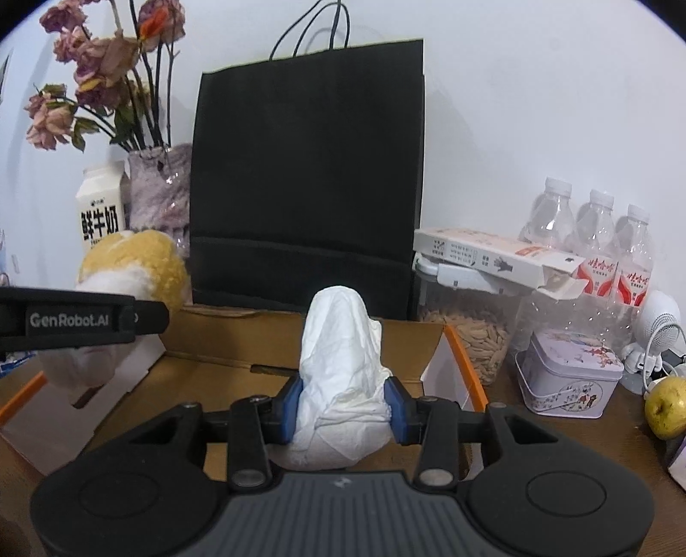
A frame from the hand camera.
From the camera's point of view, is pixel [357, 120] or pixel [272, 179] farther away?
pixel [272, 179]
Can you see whether pixel [338, 79] or pixel [200, 360] is farther from the camera?
pixel [200, 360]
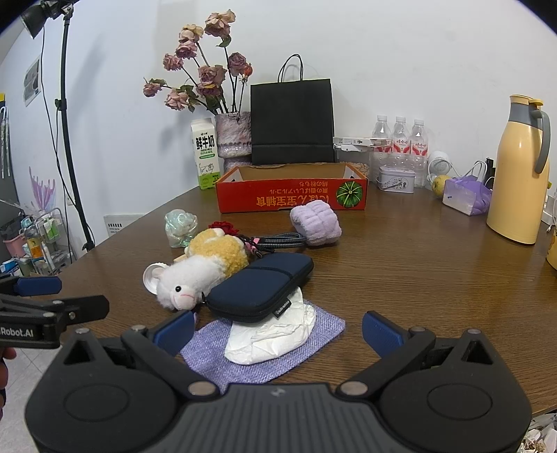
From the camera's point of view, is pixel [103, 153] or pixel [383, 297] farther away?
pixel [103, 153]
Can you see whether pixel [437, 263] or pixel [216, 66] is farther from the camera?
pixel [216, 66]
